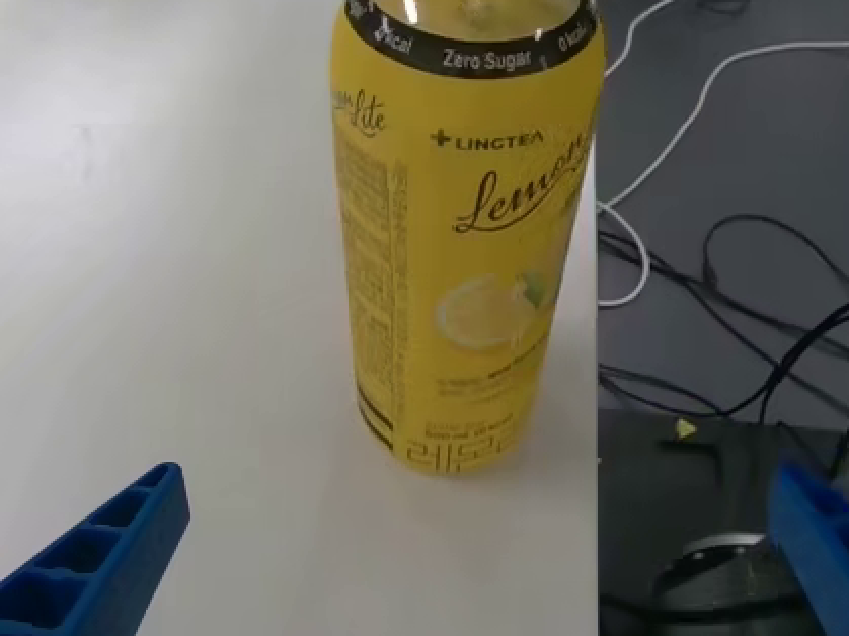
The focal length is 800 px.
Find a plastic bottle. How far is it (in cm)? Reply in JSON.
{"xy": [467, 191], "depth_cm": 17.3}
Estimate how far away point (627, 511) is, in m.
0.813
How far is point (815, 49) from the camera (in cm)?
181.2
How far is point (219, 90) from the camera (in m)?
0.410
